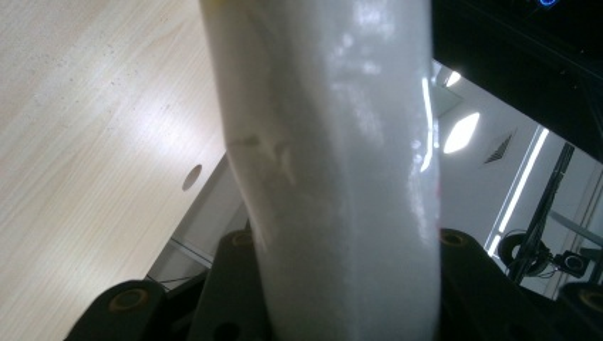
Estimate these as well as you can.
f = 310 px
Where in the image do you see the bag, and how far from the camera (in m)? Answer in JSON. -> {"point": [334, 142], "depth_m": 0.057}
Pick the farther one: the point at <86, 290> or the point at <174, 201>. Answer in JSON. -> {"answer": "point at <174, 201>"}
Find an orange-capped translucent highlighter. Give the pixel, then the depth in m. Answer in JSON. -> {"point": null, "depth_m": null}
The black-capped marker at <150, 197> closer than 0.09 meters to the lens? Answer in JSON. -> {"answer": null}
